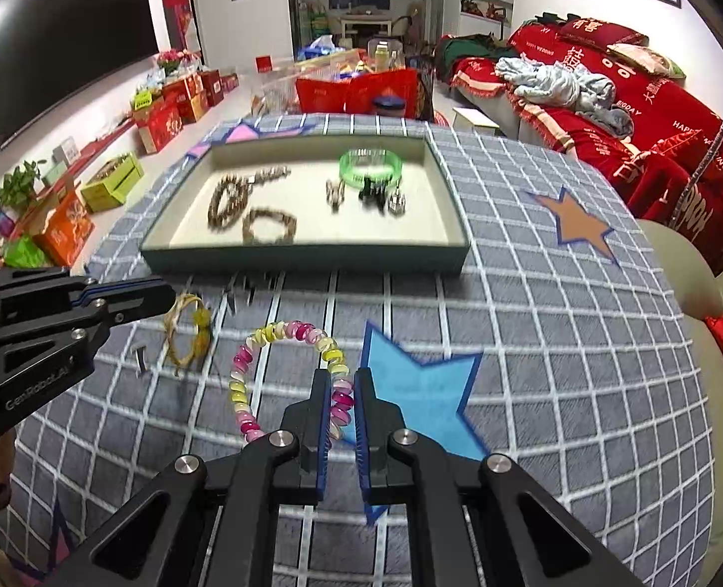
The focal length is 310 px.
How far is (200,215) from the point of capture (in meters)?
0.305

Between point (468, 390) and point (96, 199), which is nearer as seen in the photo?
point (468, 390)

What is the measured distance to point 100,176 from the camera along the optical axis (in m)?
1.216

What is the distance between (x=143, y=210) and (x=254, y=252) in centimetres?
23.2

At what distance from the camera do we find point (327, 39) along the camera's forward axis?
0.873 meters

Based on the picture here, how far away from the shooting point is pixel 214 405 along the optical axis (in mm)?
182

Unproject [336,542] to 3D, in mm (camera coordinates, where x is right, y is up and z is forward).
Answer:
(-11, -143, 133)

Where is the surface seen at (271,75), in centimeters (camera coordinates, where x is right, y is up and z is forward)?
(-27.4, 70.9, 77.6)

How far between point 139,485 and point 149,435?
0.132ft

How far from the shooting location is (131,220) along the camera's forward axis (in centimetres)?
30.8

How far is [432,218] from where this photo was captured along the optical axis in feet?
0.993

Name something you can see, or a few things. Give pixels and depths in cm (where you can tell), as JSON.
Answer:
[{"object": "dark green tray", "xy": [307, 260], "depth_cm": 24.3}, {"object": "yellow cord bracelet", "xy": [187, 333]}, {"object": "green bangle", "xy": [370, 163]}, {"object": "blue star", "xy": [422, 395], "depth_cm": 19.4}]

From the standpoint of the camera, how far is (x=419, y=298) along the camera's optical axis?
0.242m

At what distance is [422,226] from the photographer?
0.294 meters

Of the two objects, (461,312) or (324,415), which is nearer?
(324,415)

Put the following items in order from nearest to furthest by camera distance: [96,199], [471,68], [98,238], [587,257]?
[587,257] → [98,238] → [96,199] → [471,68]

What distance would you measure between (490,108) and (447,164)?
1729 mm

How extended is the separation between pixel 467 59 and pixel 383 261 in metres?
2.582
